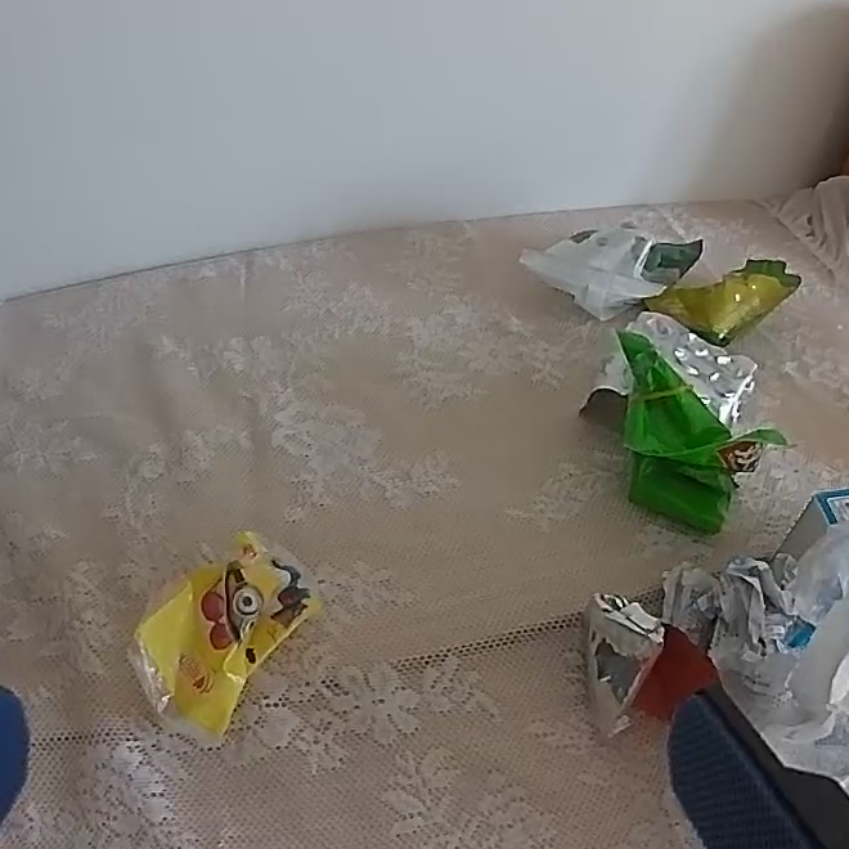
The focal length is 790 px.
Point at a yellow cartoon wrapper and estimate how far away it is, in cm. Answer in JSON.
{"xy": [221, 619], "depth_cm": 28.3}
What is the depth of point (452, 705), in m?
0.297
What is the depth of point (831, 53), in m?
0.440
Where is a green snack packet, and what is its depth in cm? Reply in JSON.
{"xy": [730, 305], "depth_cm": 41.0}
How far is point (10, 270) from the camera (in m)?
0.453
